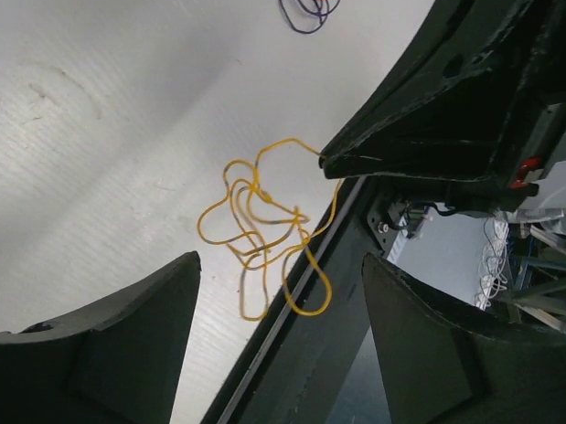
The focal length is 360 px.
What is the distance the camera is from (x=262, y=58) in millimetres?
297

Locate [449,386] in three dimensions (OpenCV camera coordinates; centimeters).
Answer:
(3.4, 3.6, 7.2)

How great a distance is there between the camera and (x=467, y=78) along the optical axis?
141 mm

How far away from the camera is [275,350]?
334 millimetres

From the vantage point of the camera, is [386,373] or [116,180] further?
[116,180]

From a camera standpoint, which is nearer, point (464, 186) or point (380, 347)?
point (380, 347)

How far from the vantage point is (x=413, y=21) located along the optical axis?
48.0cm

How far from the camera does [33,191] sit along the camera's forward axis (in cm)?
18.9

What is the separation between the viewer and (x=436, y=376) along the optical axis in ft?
0.257

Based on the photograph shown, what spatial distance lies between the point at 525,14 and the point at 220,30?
204 millimetres

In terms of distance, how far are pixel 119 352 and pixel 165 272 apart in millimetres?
40

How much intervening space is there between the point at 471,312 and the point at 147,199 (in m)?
0.204

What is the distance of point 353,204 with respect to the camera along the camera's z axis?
1.350 ft

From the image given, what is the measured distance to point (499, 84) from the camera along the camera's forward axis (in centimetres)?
14.7

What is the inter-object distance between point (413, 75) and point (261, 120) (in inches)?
6.35

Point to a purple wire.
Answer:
(304,16)

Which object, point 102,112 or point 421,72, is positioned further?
point 102,112

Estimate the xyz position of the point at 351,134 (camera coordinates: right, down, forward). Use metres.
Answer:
(0.034, -0.039, 0.180)
